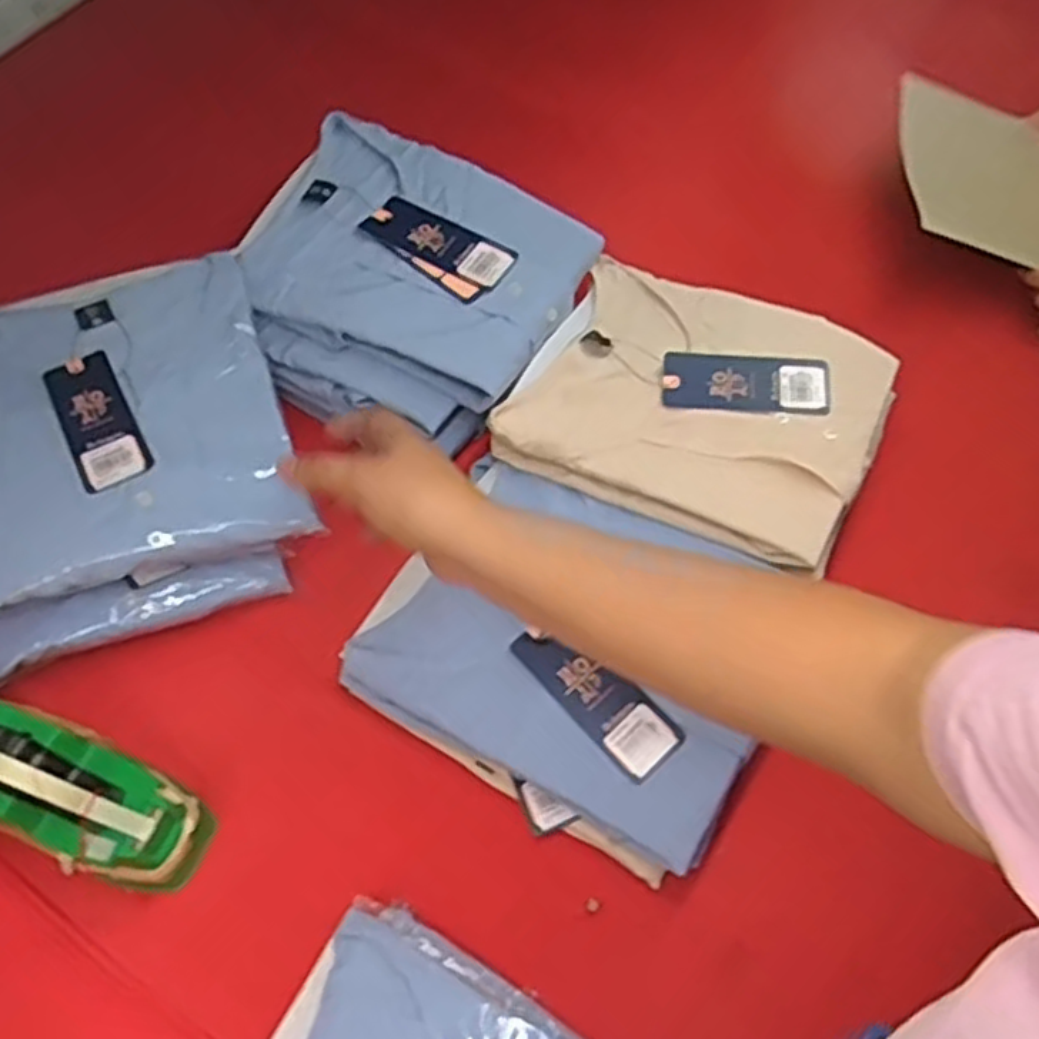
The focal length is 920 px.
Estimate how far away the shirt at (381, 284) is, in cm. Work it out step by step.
Opposite edges: (288, 192), (567, 315)
Actual size ~ 24.0 cm
Size in pixels = sqrt((567 - 288)**2 + (315 - 192)**2) = 305 px
Depth = focal length * actual size / size in pixels = 920 * 24.0 / 305 = 72.4 cm
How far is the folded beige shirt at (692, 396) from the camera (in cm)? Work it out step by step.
Opposite edges: (540, 350), (868, 473)
Actual size ~ 26.1 cm
Size in pixels = sqrt((868 - 540)**2 + (473 - 350)**2) = 350 px
Depth = focal length * actual size / size in pixels = 920 * 26.1 / 350 = 68.6 cm
